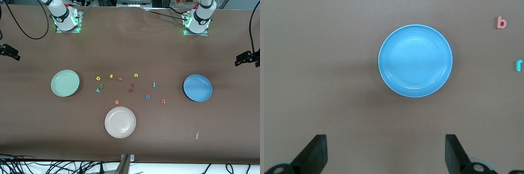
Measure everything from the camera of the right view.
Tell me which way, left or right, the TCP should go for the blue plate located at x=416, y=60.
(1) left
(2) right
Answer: (2)
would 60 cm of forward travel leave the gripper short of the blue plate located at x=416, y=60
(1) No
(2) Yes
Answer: (1)
